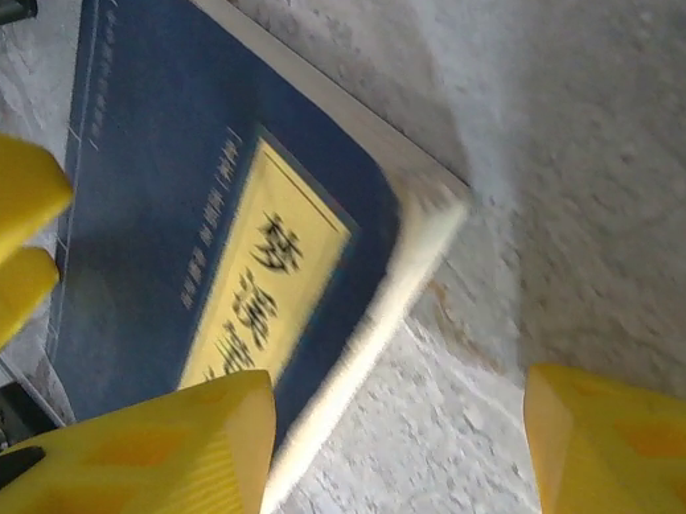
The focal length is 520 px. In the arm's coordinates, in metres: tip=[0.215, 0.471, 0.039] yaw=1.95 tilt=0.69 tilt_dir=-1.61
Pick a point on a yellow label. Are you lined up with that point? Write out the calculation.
Yellow label: pixel (288, 239)
Where the gripper would land if lowered straight down: (450, 355)
Offset right in the picture ~ -0.028 m
Offset up in the picture ~ 0.024 m
Picture right, in the arm's axes = (cos(yaw), sin(yaw)) = (cos(1.95), sin(1.95)) = (-0.370, 0.929)
Picture up, in the arm's axes = (-sin(yaw), cos(yaw)) = (-0.929, -0.370)
Move = offset right * picture right + offset up * picture up = -0.028 * (-0.370, 0.929) + 0.024 * (-0.929, -0.370) = (-0.012, -0.035) m
Goal = tip + move = (0.215, 0.471) + (-0.012, -0.035) = (0.203, 0.436) m
Length of the move = sqrt((-0.012)**2 + (-0.035)**2) = 0.037 m
Lined up (within 0.02 m)? 0.037 >= 0.02, so no
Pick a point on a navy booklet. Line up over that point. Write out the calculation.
Navy booklet: pixel (255, 223)
Where the gripper would land if lowered straight down: (450, 355)
Offset right in the picture ~ -0.039 m
Offset up in the picture ~ 0.026 m
Picture right, in the arm's axes = (cos(yaw), sin(yaw)) = (cos(1.95), sin(1.95)) = (-0.370, 0.929)
Picture up, in the arm's axes = (-sin(yaw), cos(yaw)) = (-0.929, -0.370)
Move = offset right * picture right + offset up * picture up = -0.039 * (-0.370, 0.929) + 0.026 * (-0.929, -0.370) = (-0.010, -0.046) m
Goal = tip + move = (0.215, 0.471) + (-0.010, -0.046) = (0.205, 0.425) m
Length of the move = sqrt((-0.010)**2 + (-0.046)**2) = 0.047 m
Lined up before the move (within 0.02 m)? 0.047 >= 0.02, so no
